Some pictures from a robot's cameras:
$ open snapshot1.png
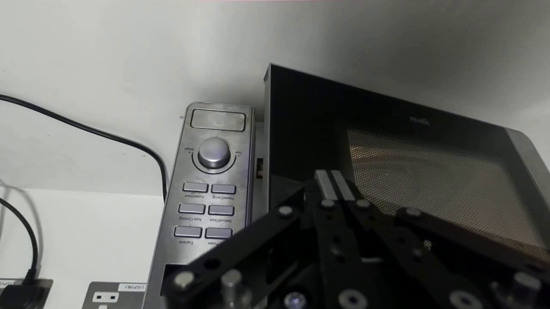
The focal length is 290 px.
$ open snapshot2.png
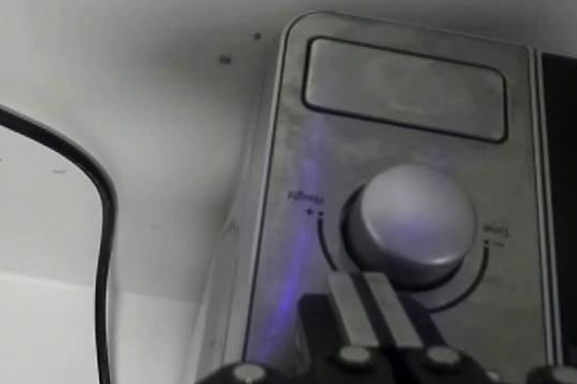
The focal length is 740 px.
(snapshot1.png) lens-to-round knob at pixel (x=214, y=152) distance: 29.5cm
